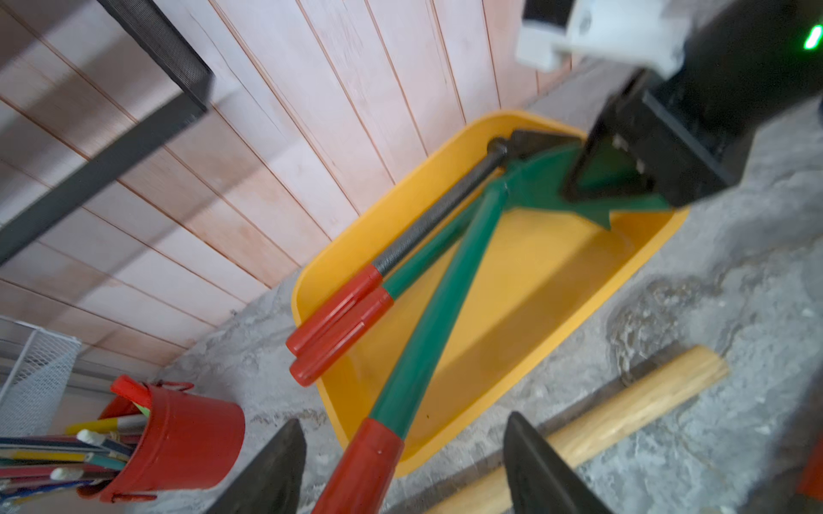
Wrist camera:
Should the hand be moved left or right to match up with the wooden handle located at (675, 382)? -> right
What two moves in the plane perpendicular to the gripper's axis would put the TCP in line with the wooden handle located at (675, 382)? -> 20.0 cm to the right, 8.1 cm down
